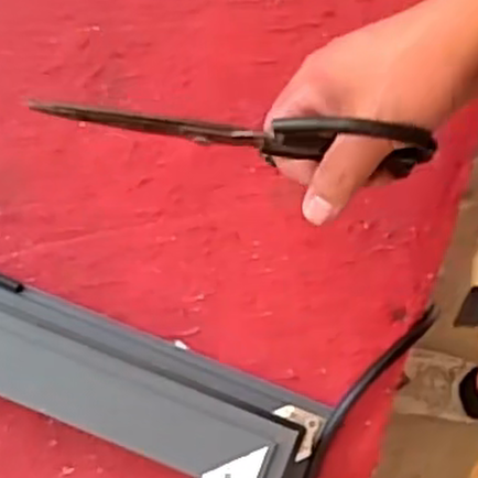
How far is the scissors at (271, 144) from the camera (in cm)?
47.6
